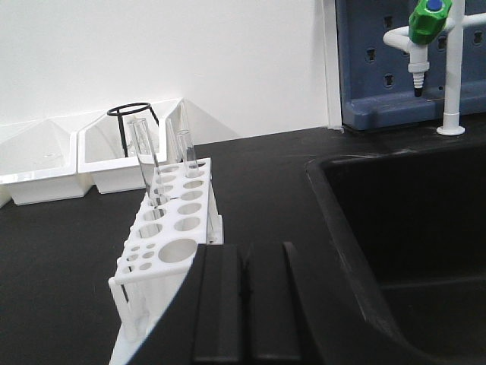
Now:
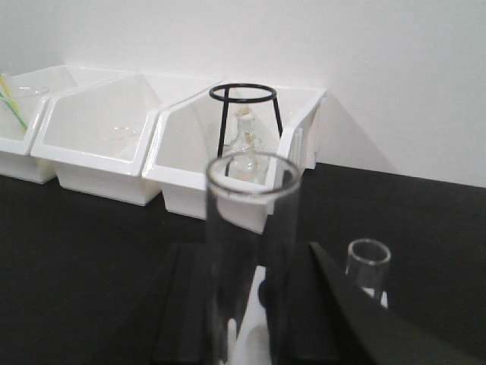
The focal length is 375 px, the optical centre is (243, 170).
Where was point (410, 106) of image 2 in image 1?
[233, 95]
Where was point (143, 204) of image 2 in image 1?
[82, 195]
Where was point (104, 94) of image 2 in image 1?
[27, 137]
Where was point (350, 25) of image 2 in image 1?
[183, 55]
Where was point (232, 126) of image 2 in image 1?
[128, 131]
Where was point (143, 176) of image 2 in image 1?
[79, 172]
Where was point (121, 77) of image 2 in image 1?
[35, 123]
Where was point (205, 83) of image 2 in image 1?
[100, 112]
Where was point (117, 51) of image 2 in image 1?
[24, 107]
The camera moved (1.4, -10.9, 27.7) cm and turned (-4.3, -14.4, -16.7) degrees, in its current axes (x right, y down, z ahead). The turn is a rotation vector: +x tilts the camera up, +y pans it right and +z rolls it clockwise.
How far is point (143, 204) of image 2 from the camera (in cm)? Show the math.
In image 1: (82, 195)
Lens distortion: small
Corrected for the turn = (82, 195) rotated by (4.3, 14.4, 16.7) degrees = (187, 135)
Disparity in y = 135 - 204 = -69 px
Pixels from centre = 135 - 170 = -35 px
Depth = (focal length * move down - pixels from centre * move ahead) / disparity = (375 * (-10.9) - (-35) * 27.7) / (-69) = (-4087.5 - (-969.5)) / (-69) = -3118 / (-69) = 45.2 cm
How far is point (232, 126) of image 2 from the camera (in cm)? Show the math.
In image 1: (128, 131)
Lens distortion: small
Corrected for the turn = (128, 131) rotated by (4.3, 14.4, 16.7) degrees = (243, 87)
Disparity in y = 87 - 126 = -39 px
Pixels from centre = 87 - 170 = -83 px
Depth = (focal length * move down - pixels from centre * move ahead) / disparity = (375 * (-10.9) - (-83) * 27.7) / (-39) = (-4087.5 - (-2299.1)) / (-39) = -1788.4 / (-39) = 45.9 cm
